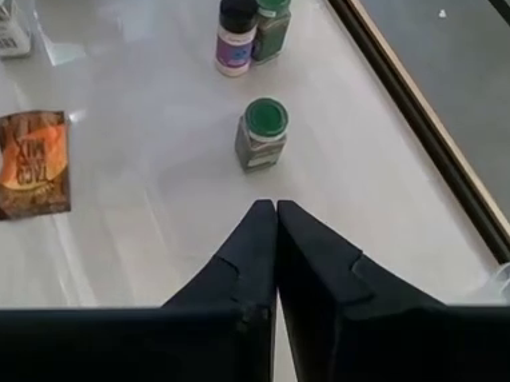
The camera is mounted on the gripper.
- Does dragging the orange foil packet seen at x=32, y=130 leftward take it away from the middle of the image?
= yes
- The orange foil packet seen at x=32, y=130 would linger in the frame longest under a pan in which direction, right or left?
= left
